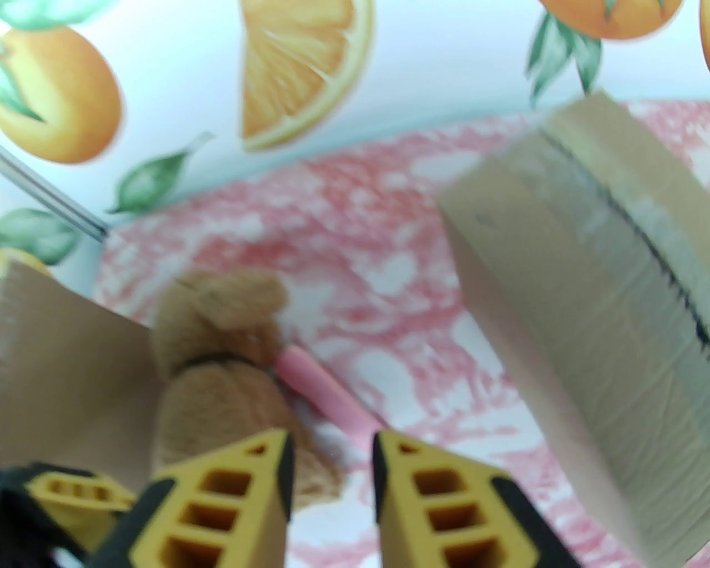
Relative to the camera, is the pink knife located at <326, 396> nearer than the brown plush toy located at <222, 355>? Write 1 for yes and 0 for no. 0
how far behind the spot at <476, 241>, depth-wise, is the spot at <413, 430>? Round it. approximately 5 in
Estimate how far from the lens the spot at <109, 52> is. Round it. approximately 12 in
Identify whichever of the spot at <54, 92> and the spot at <495, 281> lies farther from the camera. the spot at <54, 92>
Give me the range from the camera to the spot at <196, 358>. Round it. approximately 10 in
What's the depth to the spot at <132, 135>? Round it. approximately 17 in
Any idea how far the brown plush toy located at <222, 355> is from the pink knife located at <326, 396>? Round it. approximately 4 in
